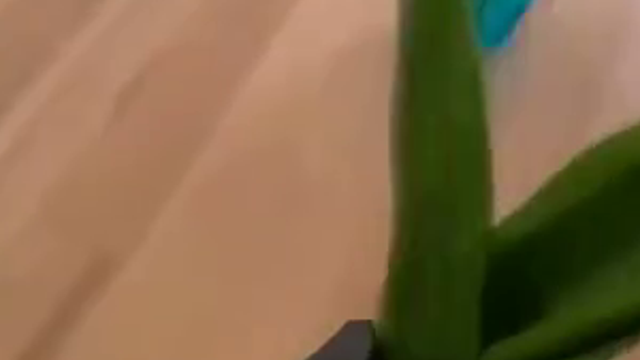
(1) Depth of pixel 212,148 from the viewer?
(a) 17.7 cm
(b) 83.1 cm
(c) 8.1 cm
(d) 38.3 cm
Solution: d
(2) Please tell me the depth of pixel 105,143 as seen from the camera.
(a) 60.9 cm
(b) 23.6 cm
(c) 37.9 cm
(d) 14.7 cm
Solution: c
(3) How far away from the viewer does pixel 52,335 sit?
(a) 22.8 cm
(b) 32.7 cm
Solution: b
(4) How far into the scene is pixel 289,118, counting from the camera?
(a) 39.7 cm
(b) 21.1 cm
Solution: a
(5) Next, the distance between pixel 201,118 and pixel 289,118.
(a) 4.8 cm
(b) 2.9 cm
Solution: a
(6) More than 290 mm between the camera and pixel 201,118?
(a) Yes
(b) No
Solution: a
